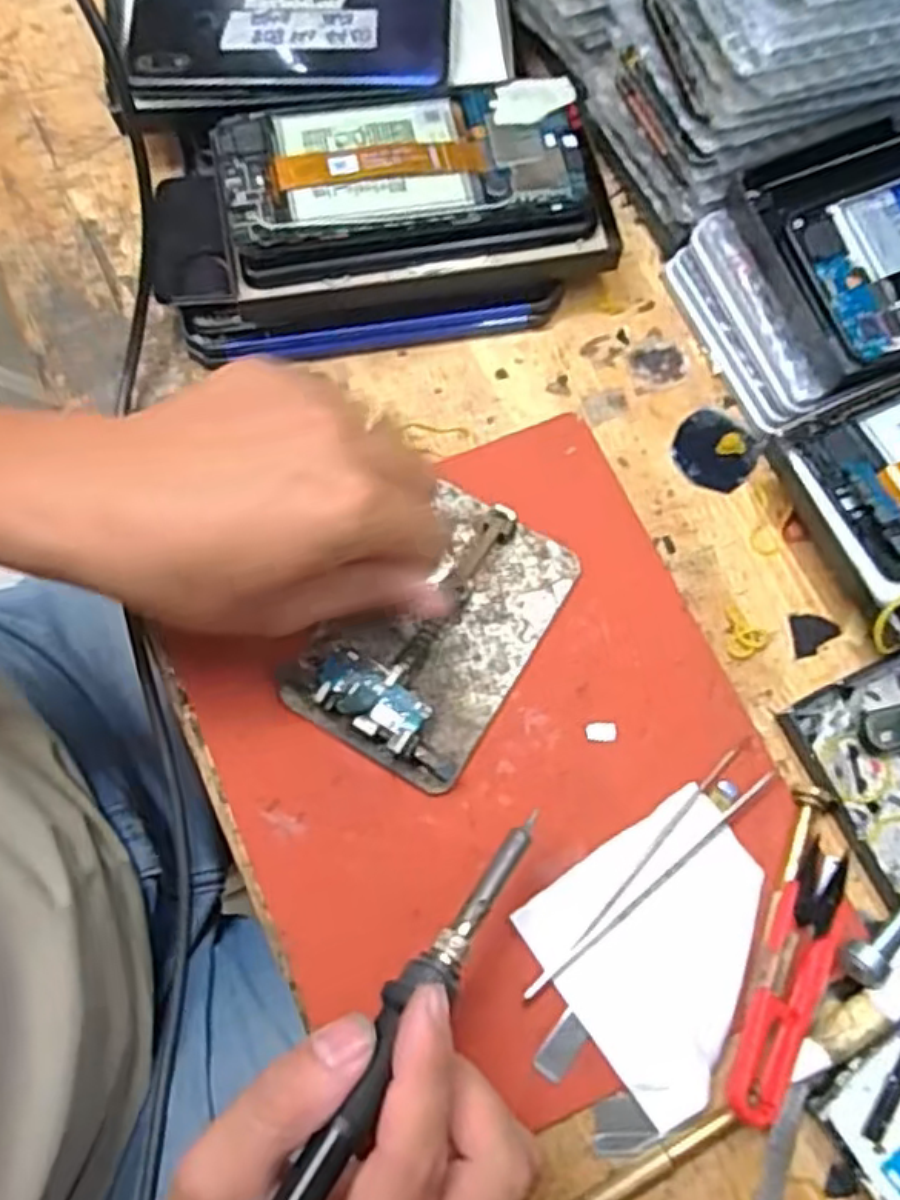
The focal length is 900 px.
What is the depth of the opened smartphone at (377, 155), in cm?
41.0
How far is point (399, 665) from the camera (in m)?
0.36
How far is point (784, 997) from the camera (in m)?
0.32
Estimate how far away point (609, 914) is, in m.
0.34
